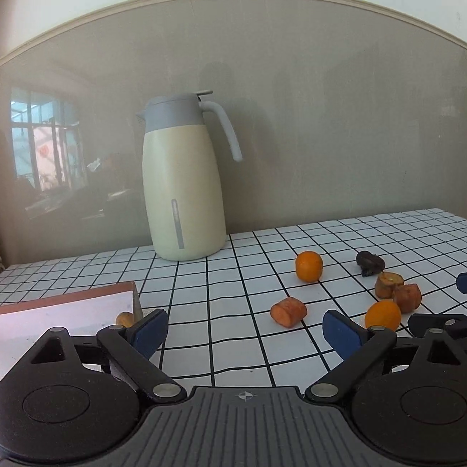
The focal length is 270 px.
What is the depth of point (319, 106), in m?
0.509
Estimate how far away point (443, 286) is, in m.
0.279
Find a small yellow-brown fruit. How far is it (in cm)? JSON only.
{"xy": [124, 318], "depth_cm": 24.6}
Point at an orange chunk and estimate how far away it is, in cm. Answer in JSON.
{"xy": [289, 311], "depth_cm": 24.6}
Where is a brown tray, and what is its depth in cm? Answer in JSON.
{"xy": [48, 305], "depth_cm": 24.5}
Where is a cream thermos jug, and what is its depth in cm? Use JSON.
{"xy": [183, 179], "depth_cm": 39.3}
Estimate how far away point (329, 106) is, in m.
0.511
